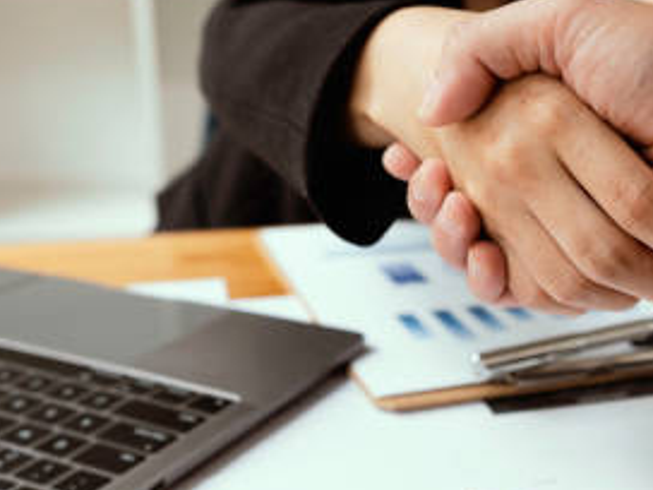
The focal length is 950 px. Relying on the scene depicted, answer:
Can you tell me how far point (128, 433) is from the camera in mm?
462

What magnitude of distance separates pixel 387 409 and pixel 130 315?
0.64 ft

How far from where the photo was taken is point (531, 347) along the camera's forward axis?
1.72ft

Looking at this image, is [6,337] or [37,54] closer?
[6,337]

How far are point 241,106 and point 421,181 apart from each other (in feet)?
0.69

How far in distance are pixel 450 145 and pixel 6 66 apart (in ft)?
5.30

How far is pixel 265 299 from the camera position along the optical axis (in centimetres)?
69

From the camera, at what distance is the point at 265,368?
20.9 inches

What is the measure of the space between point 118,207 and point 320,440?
1512 millimetres

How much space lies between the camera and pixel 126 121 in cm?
204

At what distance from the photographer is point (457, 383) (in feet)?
1.71

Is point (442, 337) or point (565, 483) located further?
point (442, 337)

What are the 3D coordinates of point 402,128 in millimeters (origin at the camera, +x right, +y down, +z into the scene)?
(48, -72, 597)

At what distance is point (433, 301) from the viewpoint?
658 mm

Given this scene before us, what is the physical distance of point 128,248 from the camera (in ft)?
2.69

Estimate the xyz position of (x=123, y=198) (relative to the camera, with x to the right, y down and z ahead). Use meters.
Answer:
(-0.40, -0.09, 2.00)

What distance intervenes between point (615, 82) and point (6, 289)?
434 mm

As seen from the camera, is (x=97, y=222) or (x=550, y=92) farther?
(x=97, y=222)

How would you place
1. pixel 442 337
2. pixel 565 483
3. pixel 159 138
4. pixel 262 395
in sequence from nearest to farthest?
pixel 565 483 < pixel 262 395 < pixel 442 337 < pixel 159 138

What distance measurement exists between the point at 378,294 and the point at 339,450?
222 millimetres

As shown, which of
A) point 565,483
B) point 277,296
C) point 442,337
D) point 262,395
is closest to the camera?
point 565,483

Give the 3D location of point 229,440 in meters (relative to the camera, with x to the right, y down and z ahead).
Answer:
(-0.05, 0.09, 0.47)

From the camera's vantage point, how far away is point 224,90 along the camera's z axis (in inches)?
30.9
